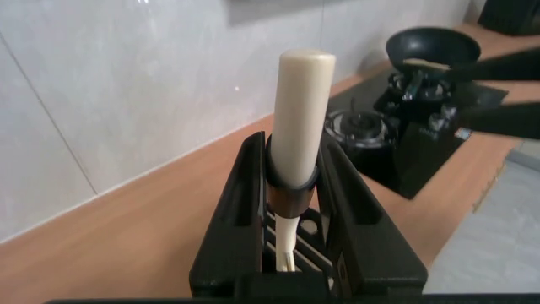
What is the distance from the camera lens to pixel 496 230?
1451mm

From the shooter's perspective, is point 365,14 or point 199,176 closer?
point 199,176

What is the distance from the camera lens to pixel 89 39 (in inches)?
20.16

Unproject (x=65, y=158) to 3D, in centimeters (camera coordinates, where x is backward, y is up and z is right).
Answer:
(-58.6, -0.9, -43.6)

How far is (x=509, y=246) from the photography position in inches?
54.57

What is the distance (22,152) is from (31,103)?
0.103 metres

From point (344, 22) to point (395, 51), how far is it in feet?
0.669

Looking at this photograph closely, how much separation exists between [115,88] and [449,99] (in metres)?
0.956

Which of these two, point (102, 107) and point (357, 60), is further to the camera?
point (357, 60)

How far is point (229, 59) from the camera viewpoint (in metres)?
0.744

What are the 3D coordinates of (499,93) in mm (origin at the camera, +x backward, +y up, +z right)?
(-932, 209, 797)

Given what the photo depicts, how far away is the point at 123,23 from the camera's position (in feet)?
1.764

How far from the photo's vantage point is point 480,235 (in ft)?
4.701

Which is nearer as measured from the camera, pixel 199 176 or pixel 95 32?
pixel 95 32

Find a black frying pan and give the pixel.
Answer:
(434, 46)

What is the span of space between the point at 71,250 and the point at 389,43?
1.048 metres

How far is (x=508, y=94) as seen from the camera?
3.049 ft

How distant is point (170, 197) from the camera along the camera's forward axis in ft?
2.066
